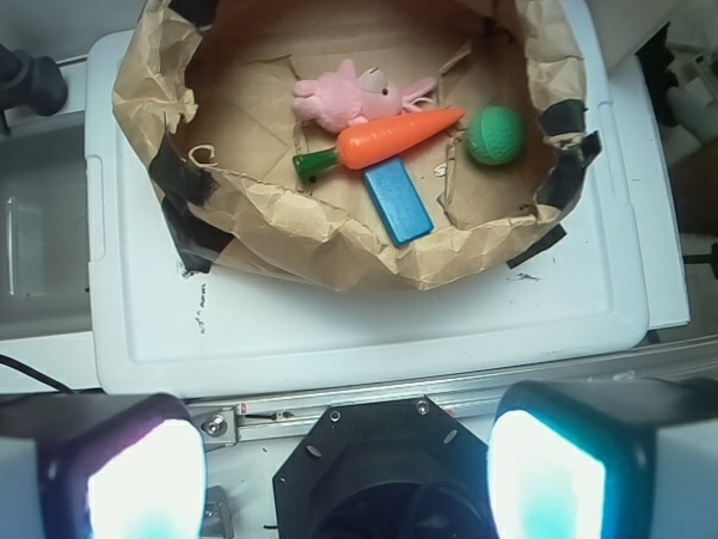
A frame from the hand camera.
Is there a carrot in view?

Yes

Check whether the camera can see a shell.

No

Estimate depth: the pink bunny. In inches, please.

10.9

